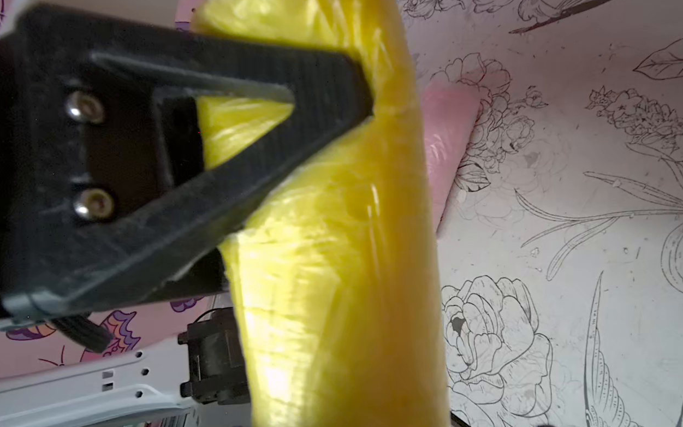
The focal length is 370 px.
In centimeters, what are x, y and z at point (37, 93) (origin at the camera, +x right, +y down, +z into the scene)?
(-6.8, -2.5, 9.6)

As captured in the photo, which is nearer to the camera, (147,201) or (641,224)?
(147,201)

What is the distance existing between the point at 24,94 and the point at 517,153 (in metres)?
0.315

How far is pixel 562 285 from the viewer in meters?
0.265

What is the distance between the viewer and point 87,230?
0.092 m

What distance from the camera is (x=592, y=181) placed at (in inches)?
10.31

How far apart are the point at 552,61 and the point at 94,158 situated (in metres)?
0.334

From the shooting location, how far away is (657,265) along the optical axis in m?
0.222

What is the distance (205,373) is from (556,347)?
0.324m

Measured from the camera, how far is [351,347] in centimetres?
8.4

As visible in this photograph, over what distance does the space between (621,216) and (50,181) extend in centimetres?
30.8

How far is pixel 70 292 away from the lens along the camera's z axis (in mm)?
90

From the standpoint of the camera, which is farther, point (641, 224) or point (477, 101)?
point (477, 101)

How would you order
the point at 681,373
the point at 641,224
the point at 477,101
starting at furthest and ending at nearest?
the point at 477,101 > the point at 641,224 > the point at 681,373

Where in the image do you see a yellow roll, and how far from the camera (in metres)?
(339, 258), 0.085 metres

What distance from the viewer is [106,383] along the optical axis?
0.359 metres

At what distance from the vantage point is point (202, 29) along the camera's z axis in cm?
10.0

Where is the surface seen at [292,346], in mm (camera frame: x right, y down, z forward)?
(-11, 29, 87)
